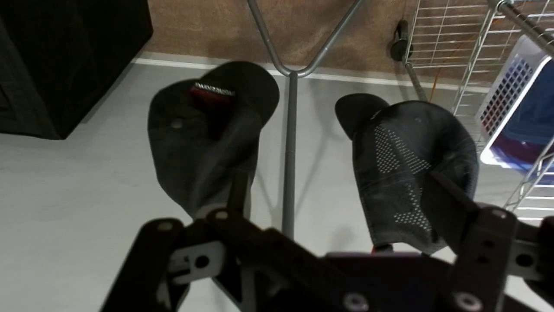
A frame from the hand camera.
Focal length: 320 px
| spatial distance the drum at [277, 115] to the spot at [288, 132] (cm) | drum not found |
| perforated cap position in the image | [389, 143] |
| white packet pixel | not in the image |
